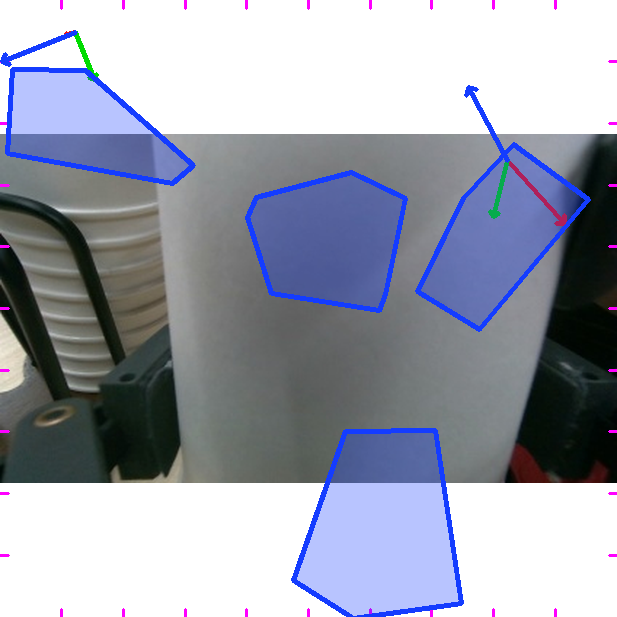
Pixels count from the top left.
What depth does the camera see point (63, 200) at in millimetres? Roughly 126 mm from the viewpoint.
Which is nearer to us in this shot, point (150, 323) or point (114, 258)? That would be point (114, 258).
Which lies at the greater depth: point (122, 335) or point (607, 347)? It would be point (607, 347).
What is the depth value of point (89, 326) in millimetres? Roughly 160 mm.
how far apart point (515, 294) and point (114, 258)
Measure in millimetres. The distance is about 157 mm.
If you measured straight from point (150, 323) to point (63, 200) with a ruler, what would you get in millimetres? Just about 76 mm.
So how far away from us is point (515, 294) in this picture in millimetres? I'd say 46 mm.
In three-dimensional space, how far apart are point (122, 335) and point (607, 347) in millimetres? It's about 419 mm.
